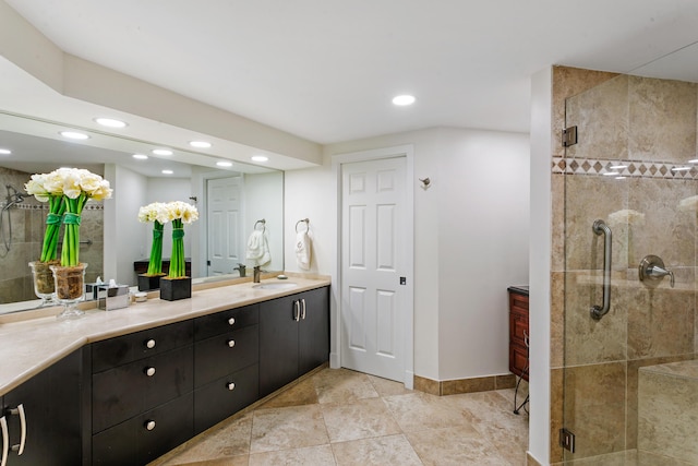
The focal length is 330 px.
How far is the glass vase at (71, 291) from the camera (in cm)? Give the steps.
Edge pixels: (69, 266), (74, 318)
Real size ≈ 29.7 cm
Size in the image = √((74 − 69)² + (318 − 266)²) = 52 px
Distance from the camera = focal length × real size / size in the image = 330 × 29.7 / 52 = 188.5 cm
